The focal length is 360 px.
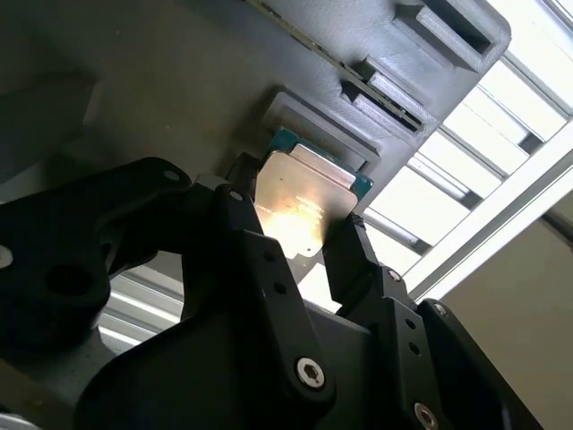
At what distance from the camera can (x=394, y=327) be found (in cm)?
8.8

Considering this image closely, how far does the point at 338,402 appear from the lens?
0.220 feet

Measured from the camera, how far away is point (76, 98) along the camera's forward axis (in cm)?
15.0

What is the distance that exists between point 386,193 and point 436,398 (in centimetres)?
13.6

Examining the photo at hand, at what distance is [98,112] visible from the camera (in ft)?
0.542

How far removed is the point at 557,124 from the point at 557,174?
0.094 feet

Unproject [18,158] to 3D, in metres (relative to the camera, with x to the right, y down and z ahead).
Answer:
(-0.096, -0.020, 0.125)

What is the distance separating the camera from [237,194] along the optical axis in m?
0.112

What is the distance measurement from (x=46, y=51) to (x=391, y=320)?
175 mm

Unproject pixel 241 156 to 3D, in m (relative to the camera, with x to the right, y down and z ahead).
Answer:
(-0.018, -0.024, 0.145)

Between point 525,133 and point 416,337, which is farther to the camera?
point 525,133

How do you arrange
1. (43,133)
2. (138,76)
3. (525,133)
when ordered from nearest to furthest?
(43,133)
(138,76)
(525,133)

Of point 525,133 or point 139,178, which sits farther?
point 525,133

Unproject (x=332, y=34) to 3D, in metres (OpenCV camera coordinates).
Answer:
(0.020, -0.076, 0.148)

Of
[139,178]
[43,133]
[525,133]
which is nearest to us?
[139,178]

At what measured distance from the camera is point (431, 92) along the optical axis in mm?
161

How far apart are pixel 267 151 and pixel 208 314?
7.5 cm

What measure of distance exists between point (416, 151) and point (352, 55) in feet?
0.188

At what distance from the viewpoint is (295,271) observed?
0.214 m

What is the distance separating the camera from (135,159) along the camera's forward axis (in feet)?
0.583

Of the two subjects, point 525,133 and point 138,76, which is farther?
point 525,133

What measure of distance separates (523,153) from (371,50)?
103mm

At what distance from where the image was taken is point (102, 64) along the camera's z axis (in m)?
0.154
